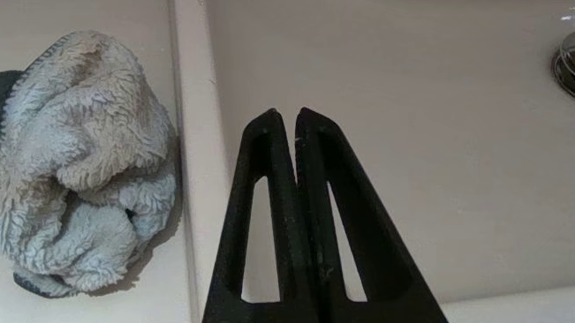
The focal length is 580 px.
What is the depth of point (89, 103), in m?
0.22
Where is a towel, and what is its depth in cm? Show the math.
Position in the image: (71, 161)
Edges: (2, 254), (150, 88)
Size in pixels = sqrt((150 - 2)^2 + (254 - 88)^2) = 222 px
True size ≈ 8.7 cm
Distance = focal length * true size / size in pixels = 580 * 8.7 / 222 = 22.7 cm
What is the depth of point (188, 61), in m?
0.26
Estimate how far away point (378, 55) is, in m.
0.38
